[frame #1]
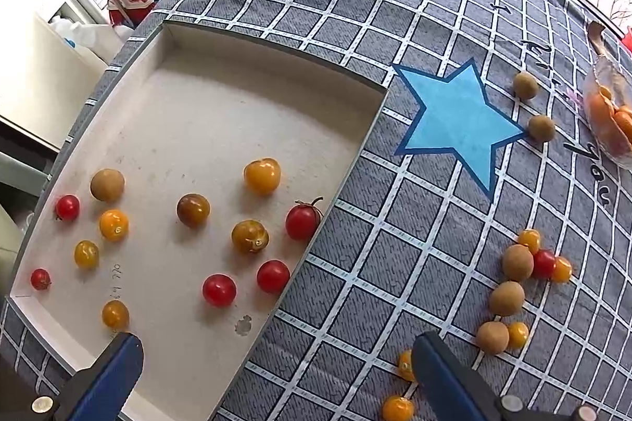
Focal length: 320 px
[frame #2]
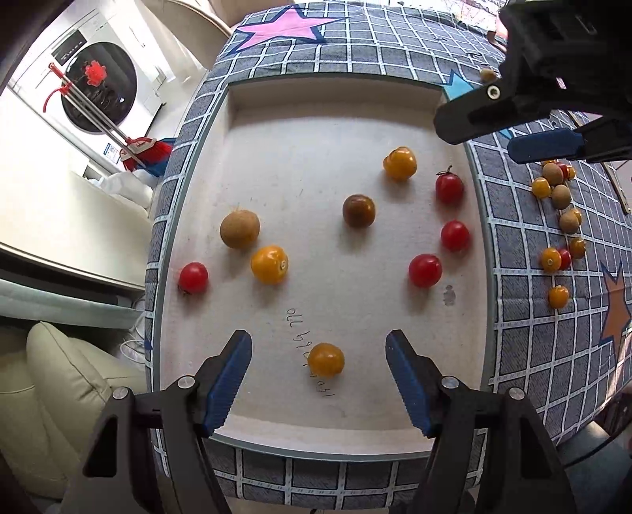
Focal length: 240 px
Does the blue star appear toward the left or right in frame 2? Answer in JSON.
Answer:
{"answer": "right"}
